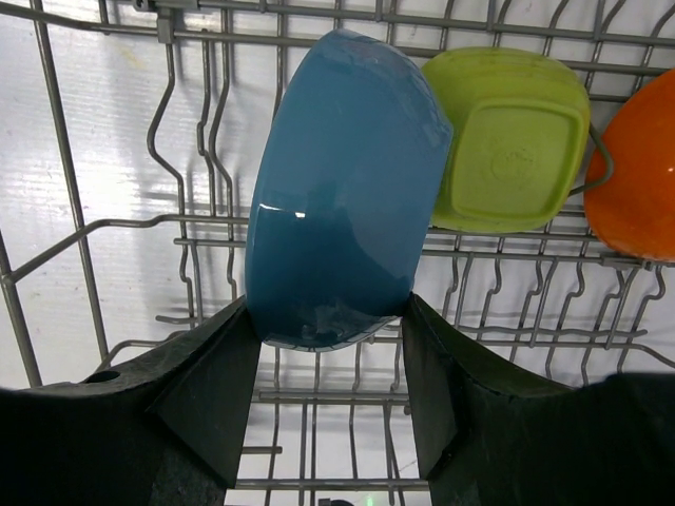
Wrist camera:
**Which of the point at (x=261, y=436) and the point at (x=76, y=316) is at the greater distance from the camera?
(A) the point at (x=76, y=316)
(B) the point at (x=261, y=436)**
(B)

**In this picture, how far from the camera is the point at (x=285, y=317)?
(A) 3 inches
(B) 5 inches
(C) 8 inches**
(B)

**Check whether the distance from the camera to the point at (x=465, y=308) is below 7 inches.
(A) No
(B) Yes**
(A)

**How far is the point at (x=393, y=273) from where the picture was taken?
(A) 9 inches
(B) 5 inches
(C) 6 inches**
(B)

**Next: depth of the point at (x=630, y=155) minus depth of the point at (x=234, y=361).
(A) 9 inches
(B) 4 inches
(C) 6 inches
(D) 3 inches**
(B)

